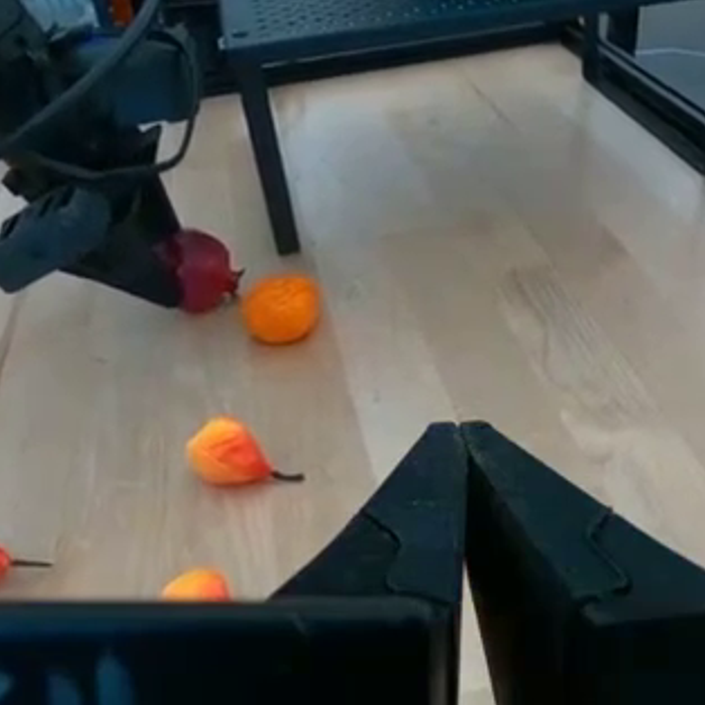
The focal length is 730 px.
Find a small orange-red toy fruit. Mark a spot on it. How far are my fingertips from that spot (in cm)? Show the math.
Where the fingertips would meet: pixel (454, 451), depth ≈ 10.9 cm
Small orange-red toy fruit: pixel (284, 299), depth ≈ 39.6 cm
Forward = object depth − fingertip depth = 39.6 − 10.9 = 28.7 cm
Right of the fingertips ≈ -6.5 cm
Down from the fingertips ≈ -3.4 cm
Straight-line distance = √(forward² + right² + down²) = √(28.7² + (-6.5)² + (-3.4)²) = 29.6 cm
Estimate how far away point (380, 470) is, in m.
0.33
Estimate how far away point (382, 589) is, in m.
0.06
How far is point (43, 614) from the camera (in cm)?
3.5
